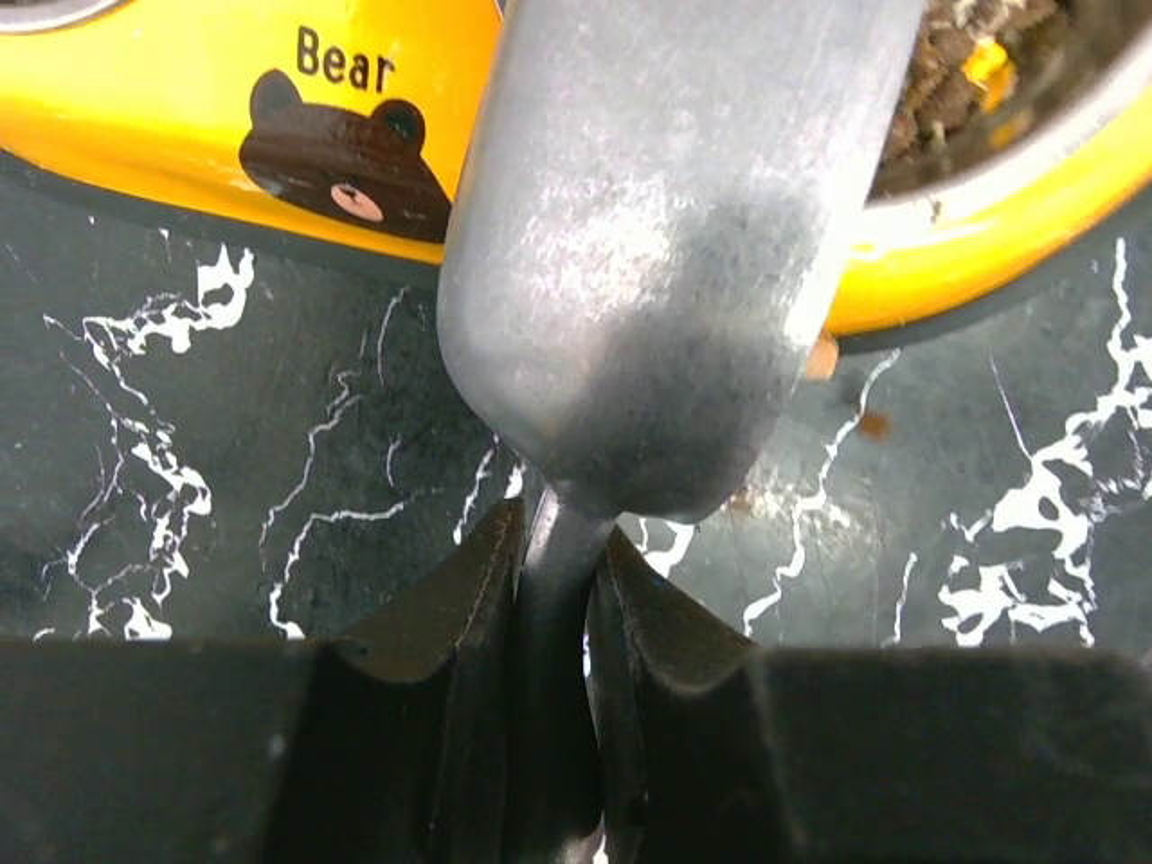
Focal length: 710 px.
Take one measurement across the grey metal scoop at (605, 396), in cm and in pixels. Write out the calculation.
Actual span ≈ 4.8 cm
Opposite edges: (441, 347), (763, 444)
Span in the image = √((763 - 441)² + (444 - 347)²) = 336 px
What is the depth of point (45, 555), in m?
0.254
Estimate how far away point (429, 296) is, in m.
0.200
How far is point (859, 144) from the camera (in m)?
0.086
